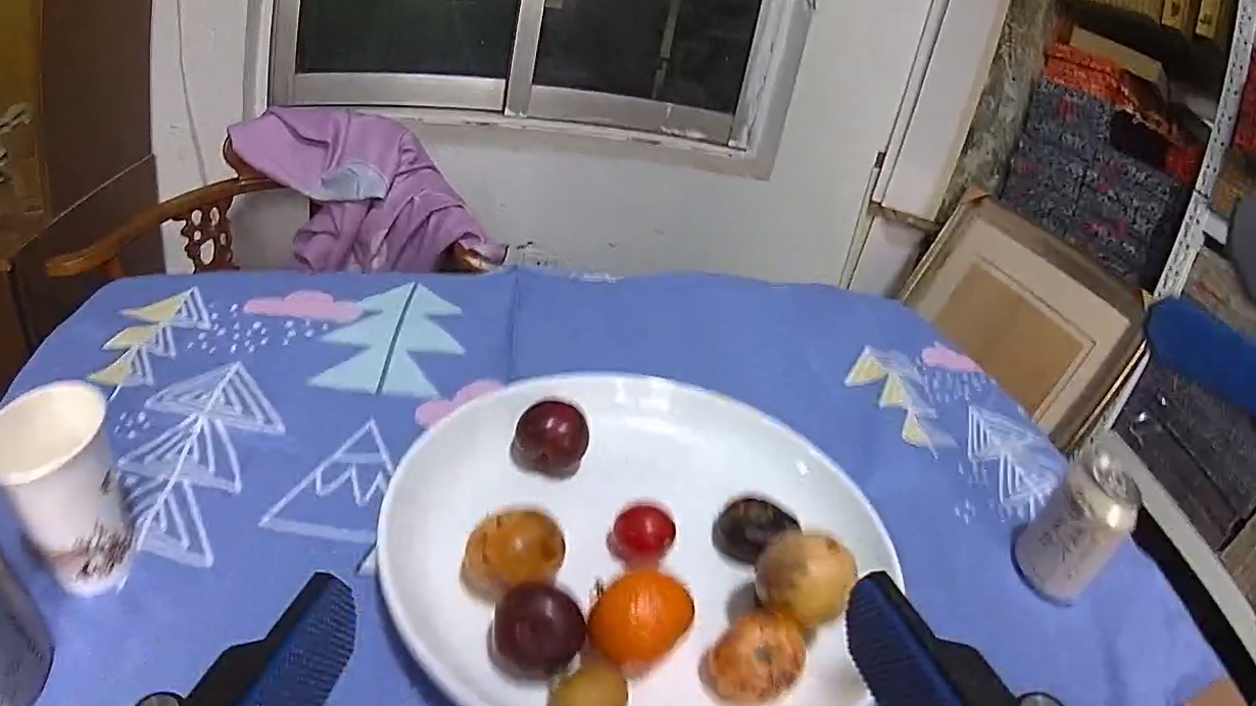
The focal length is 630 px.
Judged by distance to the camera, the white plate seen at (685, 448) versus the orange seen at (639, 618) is farther.
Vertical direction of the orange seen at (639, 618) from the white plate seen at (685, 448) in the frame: down
